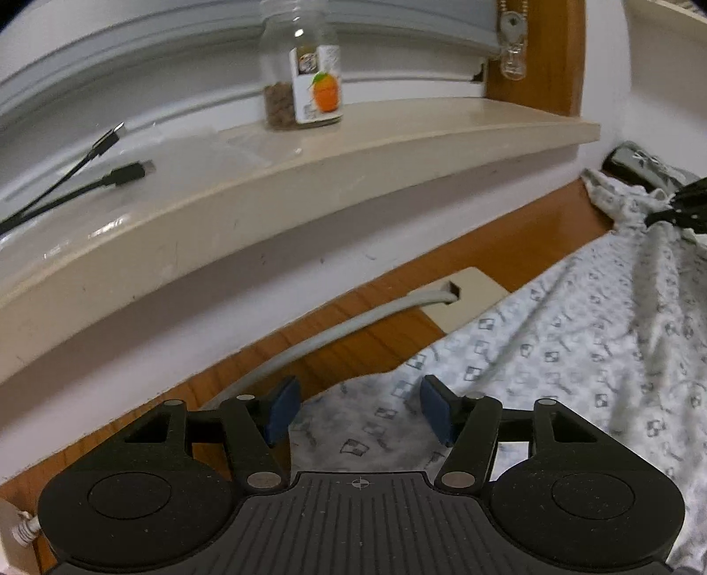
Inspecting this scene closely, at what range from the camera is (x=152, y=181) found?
0.119 meters

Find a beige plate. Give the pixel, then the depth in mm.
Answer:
[473, 301], 223 mm

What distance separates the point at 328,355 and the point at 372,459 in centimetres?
7.7

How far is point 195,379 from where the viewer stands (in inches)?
7.03

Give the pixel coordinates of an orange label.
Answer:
(305, 84)

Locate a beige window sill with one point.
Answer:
[398, 146]

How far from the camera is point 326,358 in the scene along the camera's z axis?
0.624ft

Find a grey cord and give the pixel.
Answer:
(336, 332)

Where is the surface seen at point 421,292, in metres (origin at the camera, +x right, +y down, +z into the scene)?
(0.042, -0.007, 0.226)

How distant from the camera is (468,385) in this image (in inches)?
6.48

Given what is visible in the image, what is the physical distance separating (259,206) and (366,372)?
0.355 feet

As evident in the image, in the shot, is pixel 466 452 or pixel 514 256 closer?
pixel 466 452

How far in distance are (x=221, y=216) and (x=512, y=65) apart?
0.387m

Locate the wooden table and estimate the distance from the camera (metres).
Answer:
[508, 252], 0.270 metres

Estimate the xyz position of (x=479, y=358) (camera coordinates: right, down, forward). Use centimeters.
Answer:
(6.6, 3.2, 17.6)

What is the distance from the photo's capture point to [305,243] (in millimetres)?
192

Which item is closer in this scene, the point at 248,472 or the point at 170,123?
the point at 248,472

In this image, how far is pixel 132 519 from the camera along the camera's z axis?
0.132 feet

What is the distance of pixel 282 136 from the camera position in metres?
0.158

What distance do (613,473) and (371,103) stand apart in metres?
0.288

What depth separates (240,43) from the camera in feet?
0.511
